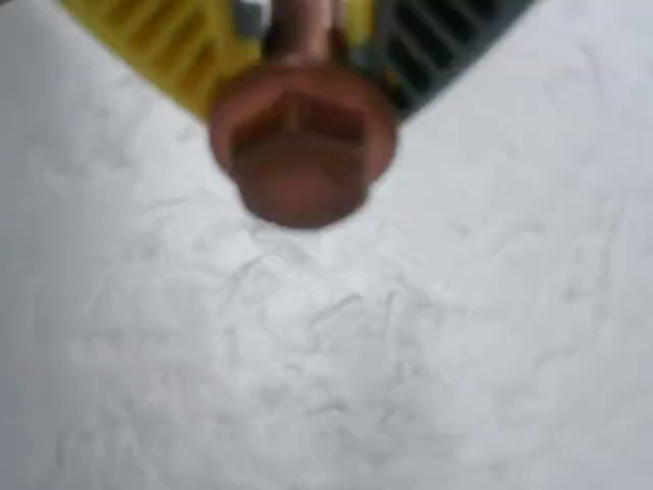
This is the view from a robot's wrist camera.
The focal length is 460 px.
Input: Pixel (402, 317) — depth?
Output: 23cm
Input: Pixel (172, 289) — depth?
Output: 22cm
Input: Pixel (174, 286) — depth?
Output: 22cm
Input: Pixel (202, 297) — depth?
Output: 22cm
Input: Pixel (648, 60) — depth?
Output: 17cm
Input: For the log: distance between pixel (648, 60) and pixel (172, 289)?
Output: 22cm
